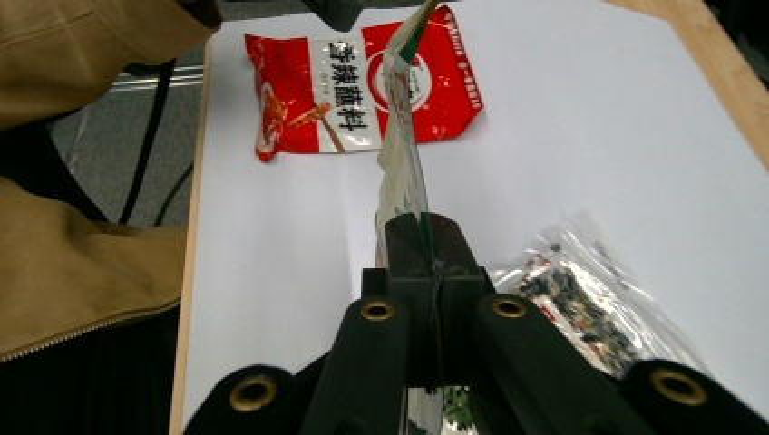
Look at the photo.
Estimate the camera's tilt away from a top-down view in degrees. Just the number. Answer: 25
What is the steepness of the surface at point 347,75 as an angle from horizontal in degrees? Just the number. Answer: 8
